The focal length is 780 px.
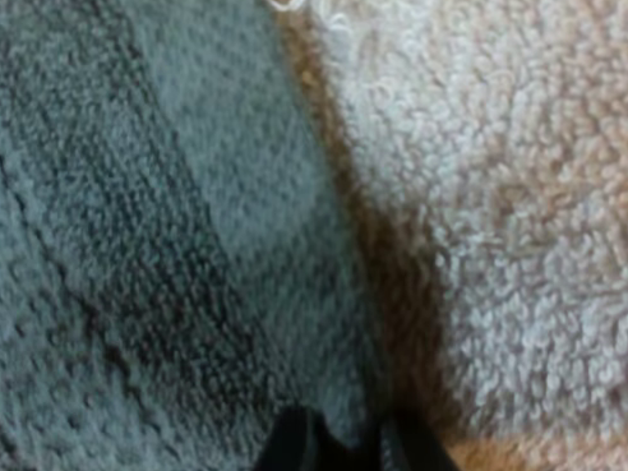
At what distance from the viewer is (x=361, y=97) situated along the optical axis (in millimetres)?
107

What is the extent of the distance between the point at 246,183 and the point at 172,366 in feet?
0.113

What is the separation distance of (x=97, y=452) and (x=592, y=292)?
88 millimetres

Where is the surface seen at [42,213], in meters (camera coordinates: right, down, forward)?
(-0.043, -0.003, 0.125)

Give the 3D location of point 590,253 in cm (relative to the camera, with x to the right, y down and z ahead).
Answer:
(3.8, 0.2, 10.8)

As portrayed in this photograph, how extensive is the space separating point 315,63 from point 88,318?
57 millimetres

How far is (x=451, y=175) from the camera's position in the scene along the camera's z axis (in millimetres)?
108

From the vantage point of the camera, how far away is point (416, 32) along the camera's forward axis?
0.338 ft

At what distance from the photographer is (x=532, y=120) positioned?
0.340 feet

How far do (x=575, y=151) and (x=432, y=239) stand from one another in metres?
0.023

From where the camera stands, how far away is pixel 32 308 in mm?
131

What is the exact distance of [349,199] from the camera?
0.367 feet

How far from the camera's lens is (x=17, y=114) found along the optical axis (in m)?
0.121

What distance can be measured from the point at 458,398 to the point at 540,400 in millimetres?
12

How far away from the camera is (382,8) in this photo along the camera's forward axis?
0.103 metres

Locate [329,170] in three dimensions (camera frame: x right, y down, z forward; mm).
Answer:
(2, -9, 112)

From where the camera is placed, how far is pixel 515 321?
0.113 m
